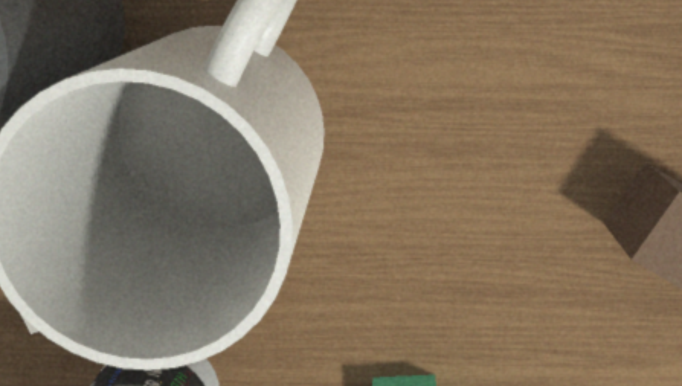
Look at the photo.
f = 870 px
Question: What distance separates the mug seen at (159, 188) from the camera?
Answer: That's 32.9 centimeters.

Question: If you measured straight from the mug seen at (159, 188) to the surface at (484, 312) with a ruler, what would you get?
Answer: Approximately 13.5 centimeters.

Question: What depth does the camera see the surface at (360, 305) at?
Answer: That's 34.2 centimeters.

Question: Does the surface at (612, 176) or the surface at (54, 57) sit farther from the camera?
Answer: The surface at (612, 176), it's more distant.

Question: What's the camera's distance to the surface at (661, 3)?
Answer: That's 30.4 centimeters.

